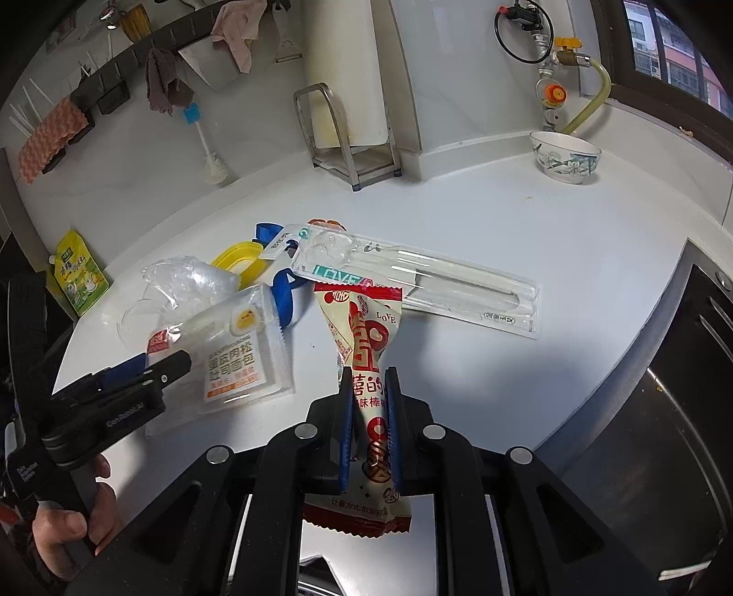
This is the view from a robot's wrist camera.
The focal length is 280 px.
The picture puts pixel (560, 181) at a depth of 0.307 meters.
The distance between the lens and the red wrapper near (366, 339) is 0.119 meters.
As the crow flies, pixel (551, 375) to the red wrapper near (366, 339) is 0.120 meters.
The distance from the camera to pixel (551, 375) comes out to 0.145 meters.
